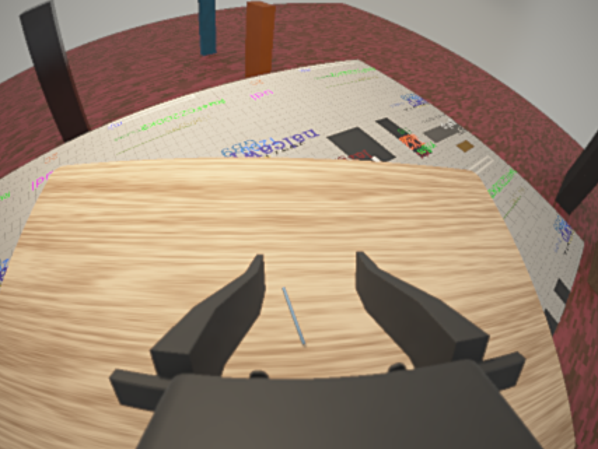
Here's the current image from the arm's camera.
depth of the point at (237, 107)
1: 66 cm
2: 108 cm
3: 40 cm
4: 24 cm
Answer: 3
Calculate the distance from the point at (231, 62) to the point at (55, 325).
1: 553 cm
2: 261 cm
Answer: 2
Along the viewing direction, how far away is the point at (179, 255)?
1: 13 cm
2: 47 cm
3: 25 cm
Answer: 3
Checking: how far is the point at (392, 188) from my camera right now?
1: 54 cm
2: 88 cm
3: 33 cm
Answer: 3
what depth is the point at (359, 189) at
1: 32 cm
2: 18 cm
3: 10 cm
Answer: 1
If I'm looking through this camera, how far away is the point at (188, 80)?
1: 204 cm
2: 289 cm
Answer: 1
Which sits in front relative to the camera, the point at (55, 325) or the point at (231, 62)?
1: the point at (55, 325)
2: the point at (231, 62)
Answer: 1
